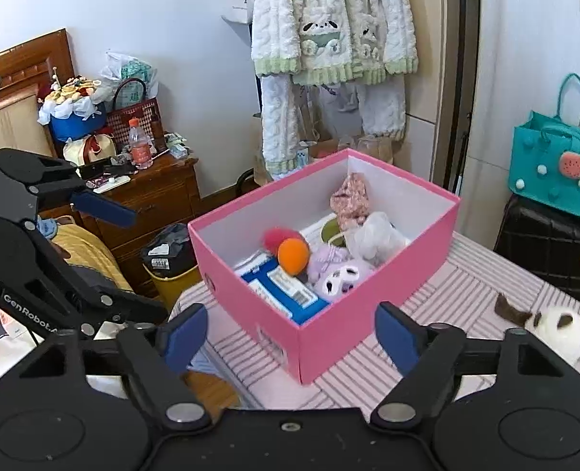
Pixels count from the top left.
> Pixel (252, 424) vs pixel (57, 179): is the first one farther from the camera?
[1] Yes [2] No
2
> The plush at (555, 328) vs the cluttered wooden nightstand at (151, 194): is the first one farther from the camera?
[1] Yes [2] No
2
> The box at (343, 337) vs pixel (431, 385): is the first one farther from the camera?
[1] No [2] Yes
2
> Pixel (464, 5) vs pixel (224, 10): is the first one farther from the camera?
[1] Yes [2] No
2
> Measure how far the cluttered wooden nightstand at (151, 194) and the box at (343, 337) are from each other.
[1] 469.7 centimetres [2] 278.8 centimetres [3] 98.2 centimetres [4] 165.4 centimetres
3
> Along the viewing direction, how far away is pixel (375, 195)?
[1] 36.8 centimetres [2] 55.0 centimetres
2
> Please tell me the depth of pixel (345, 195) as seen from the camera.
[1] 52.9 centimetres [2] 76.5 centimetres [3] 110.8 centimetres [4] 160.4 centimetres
1
